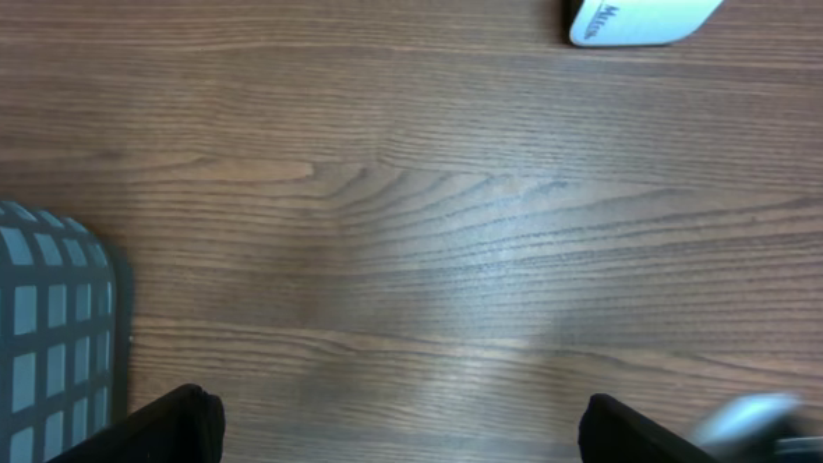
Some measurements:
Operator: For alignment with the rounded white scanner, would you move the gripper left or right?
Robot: Right.
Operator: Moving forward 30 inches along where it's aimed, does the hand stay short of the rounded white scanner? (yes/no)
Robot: No.
